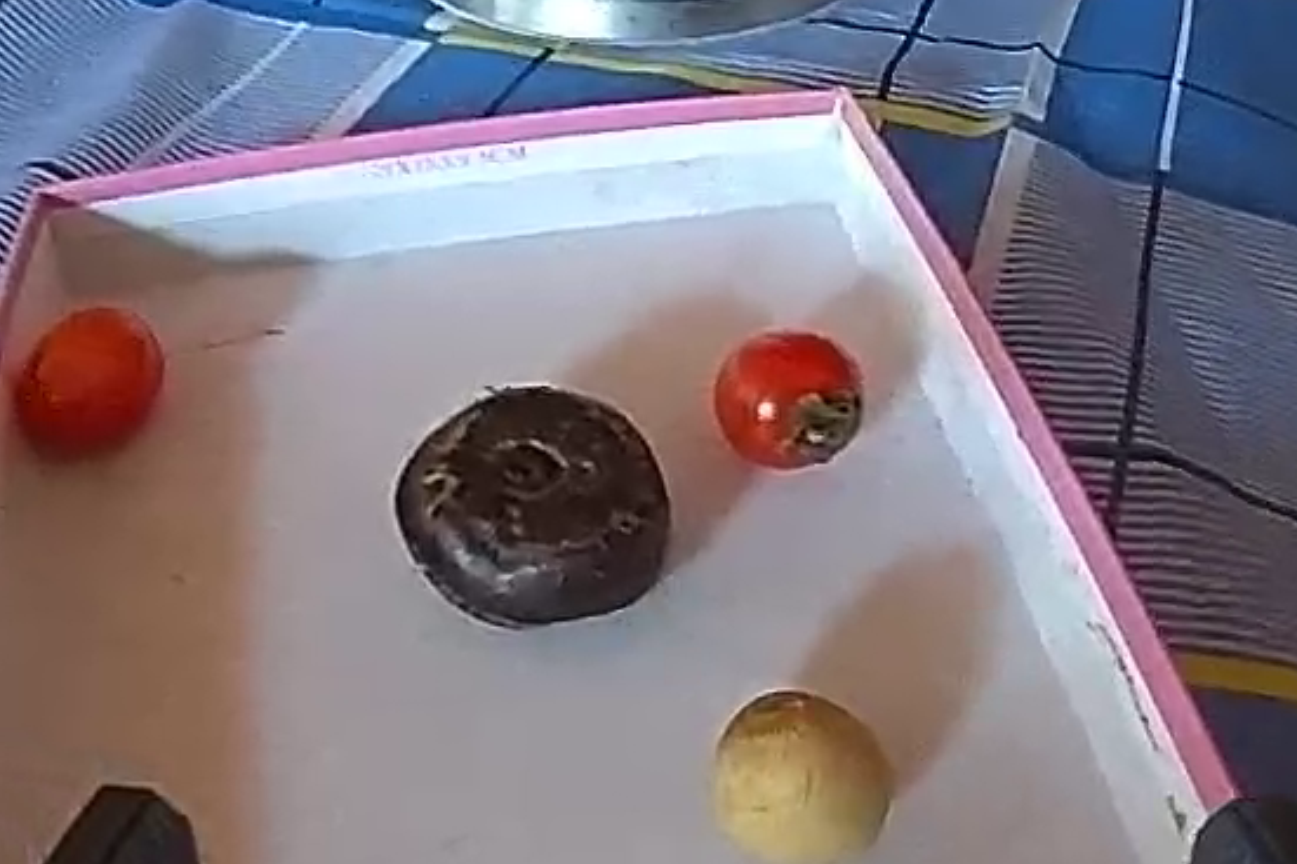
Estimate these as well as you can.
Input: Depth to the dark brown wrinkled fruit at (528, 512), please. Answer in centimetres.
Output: About 23.6 centimetres.
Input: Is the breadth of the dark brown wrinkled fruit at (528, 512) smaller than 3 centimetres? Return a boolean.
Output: False
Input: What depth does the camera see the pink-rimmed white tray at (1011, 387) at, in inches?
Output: Estimated at 9.9 inches.
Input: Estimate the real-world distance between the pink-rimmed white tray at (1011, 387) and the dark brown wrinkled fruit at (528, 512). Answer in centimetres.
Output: Estimated: 8.7 centimetres.
